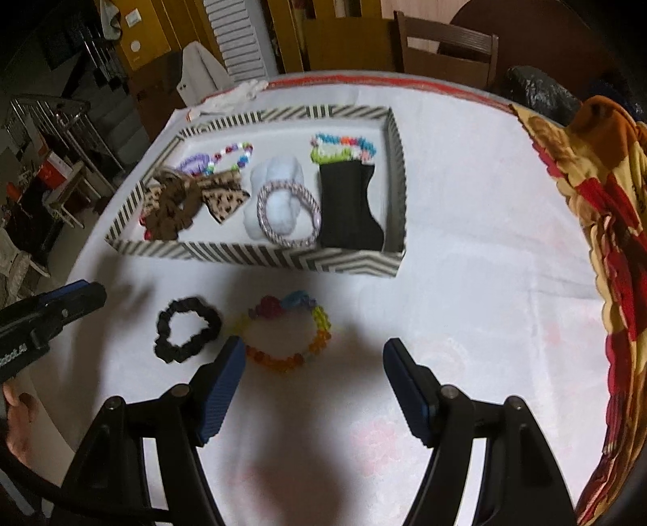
Which sits closer to the camera, the spot at (155, 193) or the spot at (135, 310), in this frame?
Should be the spot at (135, 310).
Which sits closer to the camera, the spot at (459, 205) or the spot at (421, 461), in this frame?
Should be the spot at (421, 461).
Which sits closer to the camera, the spot at (419, 353) or the spot at (138, 350), in this frame?
Should be the spot at (419, 353).
please estimate depth for the spot at (153, 268)
Report lengths in centimetres.
Its depth is about 23.4 centimetres.
